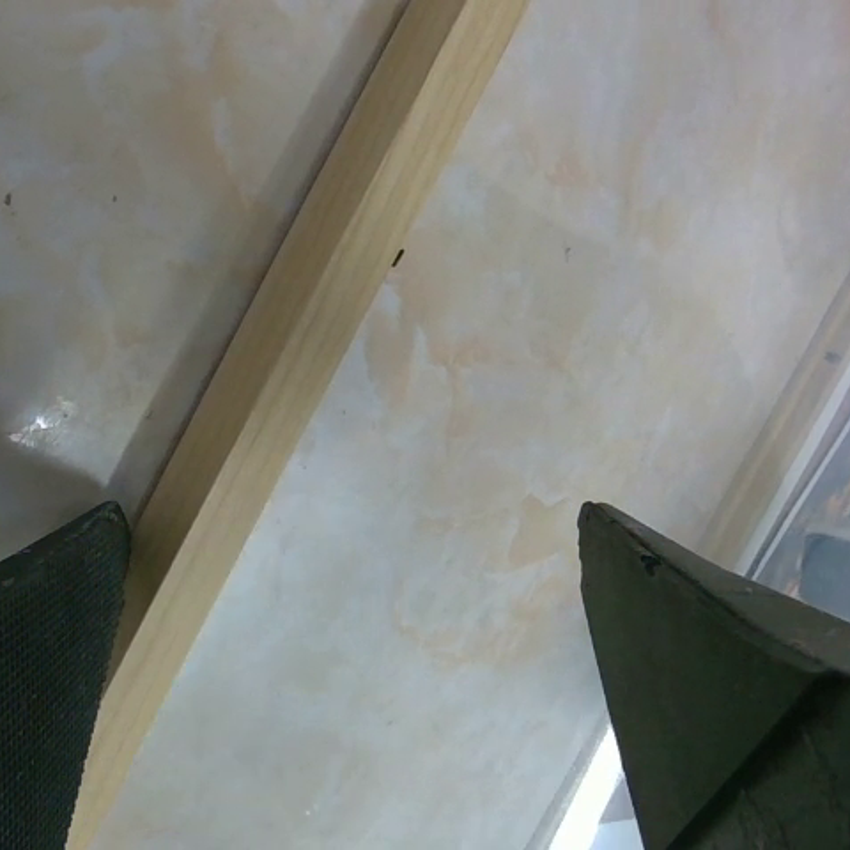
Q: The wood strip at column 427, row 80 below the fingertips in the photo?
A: no
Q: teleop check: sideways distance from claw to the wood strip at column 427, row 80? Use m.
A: right 0.014 m
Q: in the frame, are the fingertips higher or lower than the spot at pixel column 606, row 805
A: higher
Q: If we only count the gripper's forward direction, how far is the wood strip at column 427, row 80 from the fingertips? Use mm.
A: roughly 66 mm
